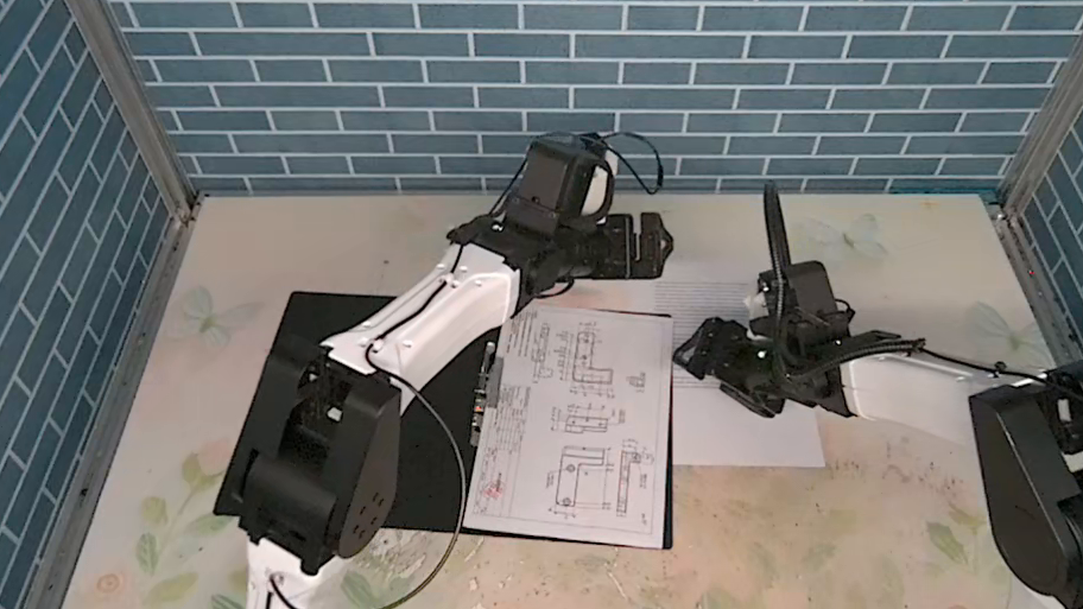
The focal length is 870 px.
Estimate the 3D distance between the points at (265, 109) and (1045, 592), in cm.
103.3
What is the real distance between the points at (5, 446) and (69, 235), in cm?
24.9
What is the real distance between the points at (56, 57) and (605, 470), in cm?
76.9
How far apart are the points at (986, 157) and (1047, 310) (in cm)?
22.9
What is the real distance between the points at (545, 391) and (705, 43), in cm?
47.2
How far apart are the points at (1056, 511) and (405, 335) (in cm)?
42.5
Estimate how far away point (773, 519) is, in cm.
93.5
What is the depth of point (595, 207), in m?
1.24
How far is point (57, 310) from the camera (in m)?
0.98
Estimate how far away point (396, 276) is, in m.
1.15
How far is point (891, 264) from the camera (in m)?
1.17
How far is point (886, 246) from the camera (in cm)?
118.2
